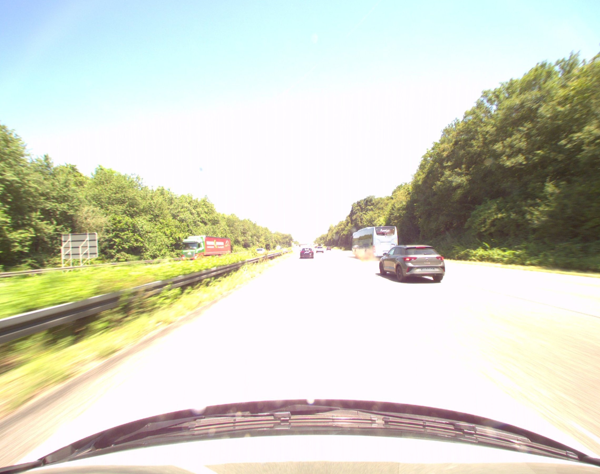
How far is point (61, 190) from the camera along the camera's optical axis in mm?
31495

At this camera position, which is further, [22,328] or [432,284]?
[432,284]

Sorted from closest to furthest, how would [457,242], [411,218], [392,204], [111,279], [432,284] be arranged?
[111,279] → [432,284] → [457,242] → [411,218] → [392,204]

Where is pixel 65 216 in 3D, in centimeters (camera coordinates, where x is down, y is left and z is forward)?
(-248, 2968, 3294)

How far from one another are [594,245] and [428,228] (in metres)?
22.8

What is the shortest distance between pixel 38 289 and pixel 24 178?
1280 inches

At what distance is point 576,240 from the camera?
15890 mm

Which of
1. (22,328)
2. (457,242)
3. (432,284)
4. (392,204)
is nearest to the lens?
(22,328)

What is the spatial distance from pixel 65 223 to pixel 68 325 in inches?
1522

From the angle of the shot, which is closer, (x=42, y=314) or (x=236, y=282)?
(x=42, y=314)

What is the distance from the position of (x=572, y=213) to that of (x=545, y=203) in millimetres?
1637

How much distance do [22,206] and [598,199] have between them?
48.4 m

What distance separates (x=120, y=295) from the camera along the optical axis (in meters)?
4.93

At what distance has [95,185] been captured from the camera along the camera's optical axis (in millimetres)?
41743

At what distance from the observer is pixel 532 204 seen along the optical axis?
20017 millimetres

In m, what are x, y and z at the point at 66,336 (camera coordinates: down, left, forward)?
(1.55, 3.66, 4.04)

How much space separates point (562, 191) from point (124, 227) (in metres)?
49.1

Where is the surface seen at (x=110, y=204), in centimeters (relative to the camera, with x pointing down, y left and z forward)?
(-517, 3039, 4178)

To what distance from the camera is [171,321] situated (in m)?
5.32

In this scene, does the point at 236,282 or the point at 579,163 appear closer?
the point at 236,282

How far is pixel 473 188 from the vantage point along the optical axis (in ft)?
91.5

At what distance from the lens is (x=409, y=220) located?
41.9 metres

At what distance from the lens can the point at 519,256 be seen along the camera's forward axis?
60.2ft
